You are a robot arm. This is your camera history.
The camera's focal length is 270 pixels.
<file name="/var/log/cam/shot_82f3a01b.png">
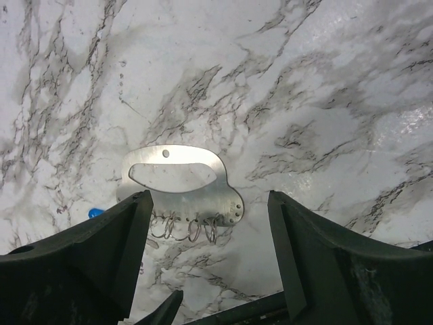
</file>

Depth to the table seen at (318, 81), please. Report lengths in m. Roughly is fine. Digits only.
0.20

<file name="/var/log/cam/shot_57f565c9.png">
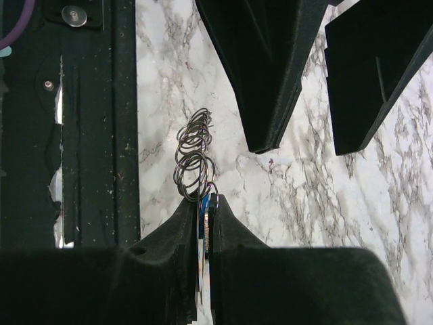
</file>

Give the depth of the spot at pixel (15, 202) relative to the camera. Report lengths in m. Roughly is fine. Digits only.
0.31

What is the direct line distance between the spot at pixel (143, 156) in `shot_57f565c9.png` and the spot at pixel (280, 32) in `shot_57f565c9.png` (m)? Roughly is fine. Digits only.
0.30

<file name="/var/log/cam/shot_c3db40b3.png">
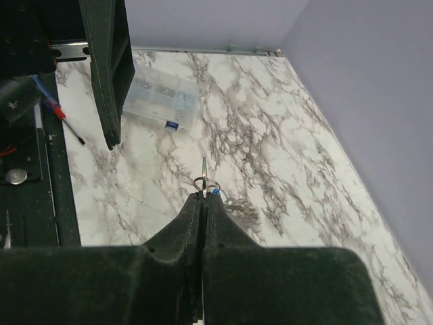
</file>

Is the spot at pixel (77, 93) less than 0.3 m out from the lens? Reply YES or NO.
NO

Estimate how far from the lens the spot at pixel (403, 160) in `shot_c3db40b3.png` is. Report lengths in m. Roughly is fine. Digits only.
0.65

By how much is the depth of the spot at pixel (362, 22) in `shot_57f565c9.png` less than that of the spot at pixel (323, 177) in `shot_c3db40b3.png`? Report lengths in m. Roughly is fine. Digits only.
0.57

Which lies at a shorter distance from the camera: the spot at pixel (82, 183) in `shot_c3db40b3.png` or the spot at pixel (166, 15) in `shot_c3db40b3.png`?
spot at pixel (82, 183) in `shot_c3db40b3.png`

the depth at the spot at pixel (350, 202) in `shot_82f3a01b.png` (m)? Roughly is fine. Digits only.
0.21

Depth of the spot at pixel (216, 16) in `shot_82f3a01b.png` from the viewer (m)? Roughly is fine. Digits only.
0.21

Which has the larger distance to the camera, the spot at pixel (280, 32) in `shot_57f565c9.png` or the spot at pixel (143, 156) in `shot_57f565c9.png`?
spot at pixel (143, 156) in `shot_57f565c9.png`

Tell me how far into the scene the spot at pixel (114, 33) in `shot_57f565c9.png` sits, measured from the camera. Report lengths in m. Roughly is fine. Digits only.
0.38

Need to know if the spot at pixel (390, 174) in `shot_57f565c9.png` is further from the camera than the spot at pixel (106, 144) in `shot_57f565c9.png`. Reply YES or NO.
YES

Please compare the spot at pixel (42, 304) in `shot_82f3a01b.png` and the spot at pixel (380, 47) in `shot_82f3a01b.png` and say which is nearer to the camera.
spot at pixel (42, 304) in `shot_82f3a01b.png`

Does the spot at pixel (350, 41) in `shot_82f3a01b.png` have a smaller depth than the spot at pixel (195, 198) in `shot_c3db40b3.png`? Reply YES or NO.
NO

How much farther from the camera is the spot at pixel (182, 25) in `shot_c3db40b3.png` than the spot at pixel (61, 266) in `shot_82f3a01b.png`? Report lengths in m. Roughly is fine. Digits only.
0.67

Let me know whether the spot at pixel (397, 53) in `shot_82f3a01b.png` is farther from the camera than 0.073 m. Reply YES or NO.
YES

